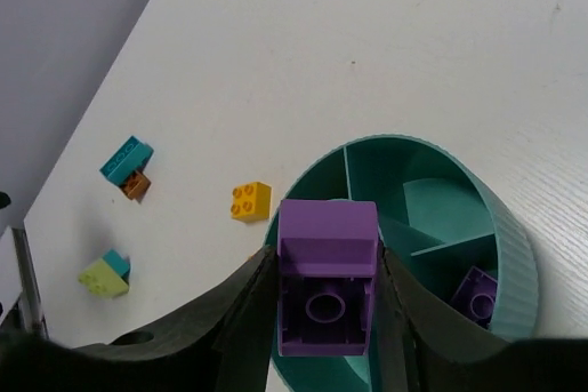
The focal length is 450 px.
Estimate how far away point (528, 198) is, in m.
0.284
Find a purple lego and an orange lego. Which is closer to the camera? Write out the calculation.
Purple lego: at (328, 237), depth ~ 13.8 cm
Orange lego: at (251, 199), depth ~ 41.5 cm
Compare the depths: 13.8 < 41.5
Closer: purple lego
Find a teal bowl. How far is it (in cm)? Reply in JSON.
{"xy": [444, 223], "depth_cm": 28.5}
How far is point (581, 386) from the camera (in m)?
0.032
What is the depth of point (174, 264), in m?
0.492
